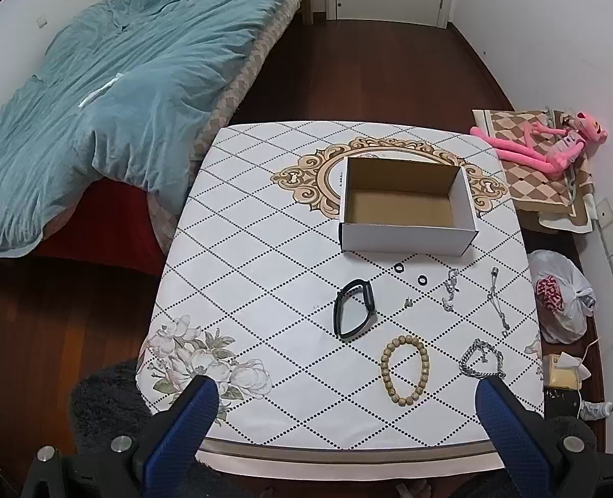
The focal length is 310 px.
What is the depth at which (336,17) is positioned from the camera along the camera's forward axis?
1.933 m

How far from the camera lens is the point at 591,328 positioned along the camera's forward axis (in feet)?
2.066

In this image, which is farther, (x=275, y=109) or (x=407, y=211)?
(x=275, y=109)

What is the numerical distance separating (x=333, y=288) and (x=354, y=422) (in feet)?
0.564

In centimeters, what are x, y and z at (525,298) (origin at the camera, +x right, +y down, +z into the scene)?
(31.2, 6.4, 36.5)

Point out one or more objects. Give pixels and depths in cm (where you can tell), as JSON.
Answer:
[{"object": "table", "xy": [266, 297], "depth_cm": 40.7}, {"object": "chunky silver chain bracelet", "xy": [483, 359]}, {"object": "wooden bead bracelet", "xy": [405, 369]}, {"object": "black wristband", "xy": [355, 308], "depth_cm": 38.8}, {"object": "teal duvet", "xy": [103, 108], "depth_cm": 43.3}]

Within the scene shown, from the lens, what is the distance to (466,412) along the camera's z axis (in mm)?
304

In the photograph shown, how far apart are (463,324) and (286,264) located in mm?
251

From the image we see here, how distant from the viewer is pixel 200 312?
15.98 inches

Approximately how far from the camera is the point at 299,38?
70.91 inches

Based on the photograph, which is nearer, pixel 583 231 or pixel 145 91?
pixel 145 91

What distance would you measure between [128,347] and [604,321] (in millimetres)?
1466

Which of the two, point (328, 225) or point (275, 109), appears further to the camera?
point (275, 109)

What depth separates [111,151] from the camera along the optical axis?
1.434ft

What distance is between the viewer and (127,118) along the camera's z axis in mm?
444

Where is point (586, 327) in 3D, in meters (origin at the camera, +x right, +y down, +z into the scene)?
(0.808, 0.205, 0.619)

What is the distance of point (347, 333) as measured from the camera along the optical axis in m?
0.367

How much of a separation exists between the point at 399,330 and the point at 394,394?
8.0 centimetres
